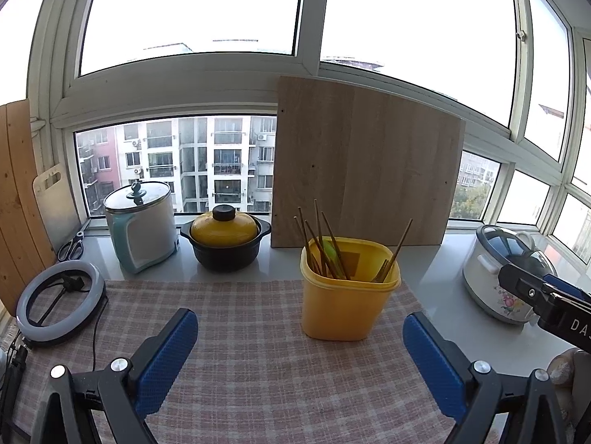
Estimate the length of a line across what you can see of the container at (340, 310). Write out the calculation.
Real size: about 17.1 cm
Opposite edges: (350, 238), (350, 340)
Size in pixels = 340 - 238 = 102 px
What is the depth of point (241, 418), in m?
0.266
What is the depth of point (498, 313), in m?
0.419
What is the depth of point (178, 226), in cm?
64.5
